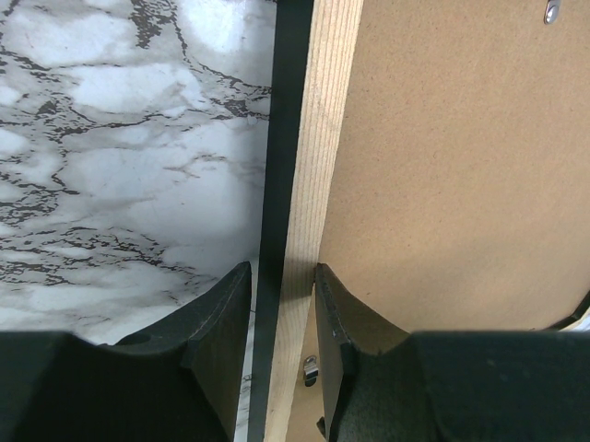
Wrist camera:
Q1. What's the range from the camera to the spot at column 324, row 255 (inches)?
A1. Around 6.1 inches.

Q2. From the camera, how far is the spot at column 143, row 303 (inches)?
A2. Around 5.3 inches.

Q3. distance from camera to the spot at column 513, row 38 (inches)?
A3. Around 5.6 inches.

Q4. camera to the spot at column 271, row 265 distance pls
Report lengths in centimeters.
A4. Around 14.2 centimeters.

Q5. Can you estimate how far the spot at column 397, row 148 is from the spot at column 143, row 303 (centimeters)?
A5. Around 11.5 centimeters.

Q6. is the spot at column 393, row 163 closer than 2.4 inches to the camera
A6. No.

